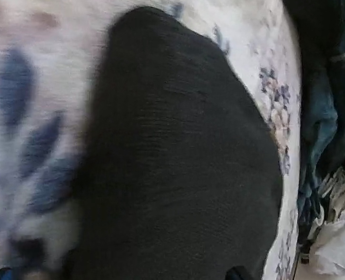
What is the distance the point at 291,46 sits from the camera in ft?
1.75

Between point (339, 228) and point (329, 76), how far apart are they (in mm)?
448

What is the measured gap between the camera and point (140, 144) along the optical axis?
104 millimetres

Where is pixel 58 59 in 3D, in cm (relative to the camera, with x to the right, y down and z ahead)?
(-3.9, -3.0, 9.5)

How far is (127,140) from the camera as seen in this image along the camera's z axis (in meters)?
0.10

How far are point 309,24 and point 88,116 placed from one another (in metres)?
0.60

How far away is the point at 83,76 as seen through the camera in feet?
0.34

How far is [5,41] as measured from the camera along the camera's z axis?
7.6 cm

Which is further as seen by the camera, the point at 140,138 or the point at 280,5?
the point at 280,5

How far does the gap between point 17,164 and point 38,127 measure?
15 millimetres

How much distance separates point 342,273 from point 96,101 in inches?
37.52

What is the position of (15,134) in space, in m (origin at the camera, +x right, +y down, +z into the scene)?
(-0.047, -0.003, 0.079)

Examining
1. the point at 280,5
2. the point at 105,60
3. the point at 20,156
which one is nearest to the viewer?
the point at 20,156

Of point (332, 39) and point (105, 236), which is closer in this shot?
point (105, 236)

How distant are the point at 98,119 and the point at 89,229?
0.04 m

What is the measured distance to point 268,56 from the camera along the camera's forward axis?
1.270 feet

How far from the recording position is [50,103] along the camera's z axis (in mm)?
92

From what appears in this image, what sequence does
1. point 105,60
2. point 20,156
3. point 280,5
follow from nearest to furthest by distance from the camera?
1. point 20,156
2. point 105,60
3. point 280,5

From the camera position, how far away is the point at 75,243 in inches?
3.90

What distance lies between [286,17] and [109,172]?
0.56m

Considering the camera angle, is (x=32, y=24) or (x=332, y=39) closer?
(x=32, y=24)

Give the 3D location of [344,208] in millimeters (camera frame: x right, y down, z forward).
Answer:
(542, 182, 770)

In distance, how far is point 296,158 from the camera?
56.7cm
